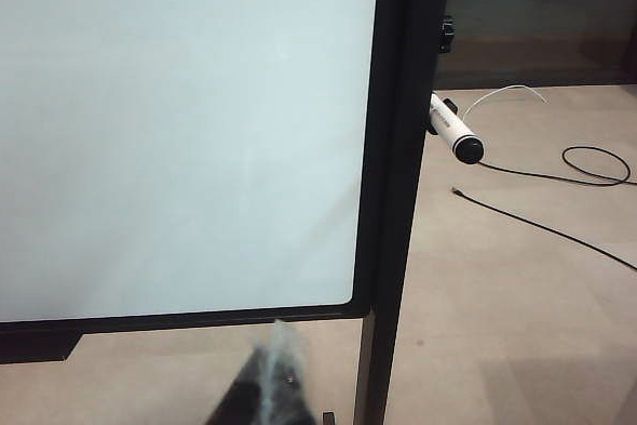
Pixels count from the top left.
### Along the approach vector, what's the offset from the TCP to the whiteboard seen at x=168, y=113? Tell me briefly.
About 211 millimetres, forward only.

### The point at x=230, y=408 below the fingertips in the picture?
Yes.

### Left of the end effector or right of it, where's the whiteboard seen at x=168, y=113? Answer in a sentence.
Pretty sure it's left.

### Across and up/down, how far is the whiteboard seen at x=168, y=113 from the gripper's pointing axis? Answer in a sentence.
Shift 85 millimetres left and 50 millimetres down.

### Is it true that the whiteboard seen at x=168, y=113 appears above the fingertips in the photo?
Yes.

